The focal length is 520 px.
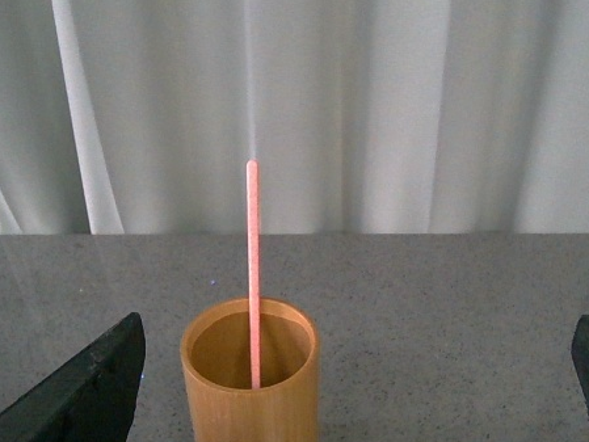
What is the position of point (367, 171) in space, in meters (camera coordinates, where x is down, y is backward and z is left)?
(-0.060, -0.630, -0.089)

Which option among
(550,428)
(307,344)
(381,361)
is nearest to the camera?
(307,344)

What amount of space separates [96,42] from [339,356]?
1.280 ft

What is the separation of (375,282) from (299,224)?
0.138 metres

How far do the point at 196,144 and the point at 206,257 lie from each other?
0.137 meters

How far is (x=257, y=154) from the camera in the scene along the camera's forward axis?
1.972 ft

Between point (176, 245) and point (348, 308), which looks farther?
point (176, 245)

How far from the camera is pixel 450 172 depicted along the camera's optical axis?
24.03 inches

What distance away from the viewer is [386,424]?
0.413m

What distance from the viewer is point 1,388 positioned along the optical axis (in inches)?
17.94

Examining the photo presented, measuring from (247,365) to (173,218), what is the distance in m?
0.348

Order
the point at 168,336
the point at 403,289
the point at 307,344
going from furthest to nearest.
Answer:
the point at 403,289 → the point at 168,336 → the point at 307,344

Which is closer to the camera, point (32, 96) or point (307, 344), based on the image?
point (307, 344)

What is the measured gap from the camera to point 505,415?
16.41 inches

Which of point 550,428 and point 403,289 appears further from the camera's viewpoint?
point 403,289

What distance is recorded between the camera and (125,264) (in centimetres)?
61.0

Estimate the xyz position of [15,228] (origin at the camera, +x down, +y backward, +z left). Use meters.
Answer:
(0.010, -0.667, 0.355)

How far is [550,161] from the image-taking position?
2.002 feet

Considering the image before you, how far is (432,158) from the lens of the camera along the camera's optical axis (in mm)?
594

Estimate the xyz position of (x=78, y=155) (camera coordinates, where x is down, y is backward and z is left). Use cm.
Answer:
(-8.1, -64.7, 26.7)

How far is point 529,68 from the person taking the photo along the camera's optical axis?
56.4 centimetres

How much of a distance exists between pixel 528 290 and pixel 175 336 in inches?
14.56

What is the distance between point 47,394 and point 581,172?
662 mm
